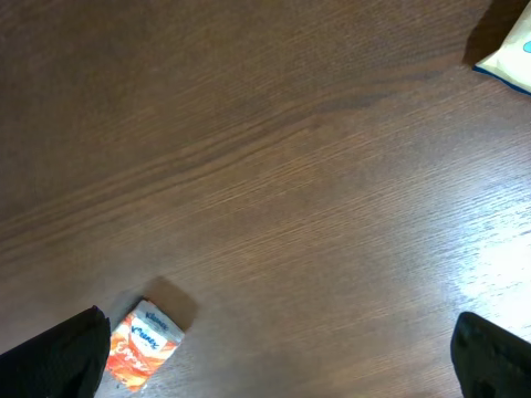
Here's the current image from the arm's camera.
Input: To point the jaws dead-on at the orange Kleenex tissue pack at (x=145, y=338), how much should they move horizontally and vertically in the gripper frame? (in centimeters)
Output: left: 12.6 centimeters; down: 18.8 centimeters
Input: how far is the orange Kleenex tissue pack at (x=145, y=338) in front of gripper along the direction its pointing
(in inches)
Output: about 7.0 inches
